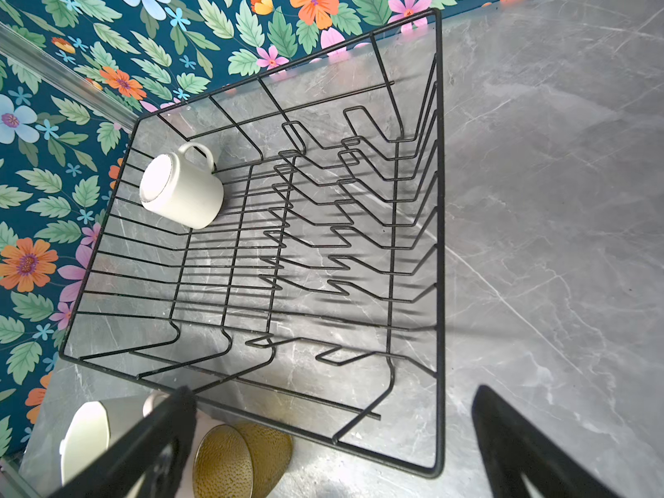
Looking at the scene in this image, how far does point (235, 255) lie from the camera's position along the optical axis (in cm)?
41.5

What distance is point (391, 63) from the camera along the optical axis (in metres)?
0.39

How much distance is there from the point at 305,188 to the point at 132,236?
0.41 meters

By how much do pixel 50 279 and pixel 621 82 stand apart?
3.208ft

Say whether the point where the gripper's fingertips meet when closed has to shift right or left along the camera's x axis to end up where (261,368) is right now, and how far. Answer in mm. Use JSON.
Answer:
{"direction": "left", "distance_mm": 87}

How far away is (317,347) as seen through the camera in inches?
12.88

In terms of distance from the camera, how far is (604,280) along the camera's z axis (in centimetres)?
23.7

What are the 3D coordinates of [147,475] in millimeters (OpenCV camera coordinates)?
(-54, 62, 82)

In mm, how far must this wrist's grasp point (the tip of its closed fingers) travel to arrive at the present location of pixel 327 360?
229

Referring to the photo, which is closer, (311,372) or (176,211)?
(311,372)

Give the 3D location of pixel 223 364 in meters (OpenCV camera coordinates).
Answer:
(-0.148, 0.146, 0.378)

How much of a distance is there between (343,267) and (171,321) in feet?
1.01

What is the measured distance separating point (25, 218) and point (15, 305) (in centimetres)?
16.6

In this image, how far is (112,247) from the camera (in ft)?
1.93

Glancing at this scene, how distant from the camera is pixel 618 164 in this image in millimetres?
253

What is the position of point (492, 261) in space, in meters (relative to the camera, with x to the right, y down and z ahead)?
(0.155, 0.011, 0.276)

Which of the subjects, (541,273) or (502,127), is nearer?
(541,273)

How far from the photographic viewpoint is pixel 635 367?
0.713ft

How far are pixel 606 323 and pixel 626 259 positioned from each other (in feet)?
0.17

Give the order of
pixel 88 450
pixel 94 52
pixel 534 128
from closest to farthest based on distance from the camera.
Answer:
pixel 534 128
pixel 88 450
pixel 94 52

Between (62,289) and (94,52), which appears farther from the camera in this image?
(62,289)

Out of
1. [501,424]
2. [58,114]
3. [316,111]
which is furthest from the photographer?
[58,114]

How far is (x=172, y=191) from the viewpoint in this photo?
0.36 meters

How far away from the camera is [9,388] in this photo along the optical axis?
21.90 inches

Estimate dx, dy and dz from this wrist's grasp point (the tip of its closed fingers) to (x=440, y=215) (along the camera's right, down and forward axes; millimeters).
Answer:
(78, -71, 104)

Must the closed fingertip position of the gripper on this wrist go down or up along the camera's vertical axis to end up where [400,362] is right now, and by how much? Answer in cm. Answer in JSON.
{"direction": "down", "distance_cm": 5.8}

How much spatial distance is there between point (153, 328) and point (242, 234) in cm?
22.1
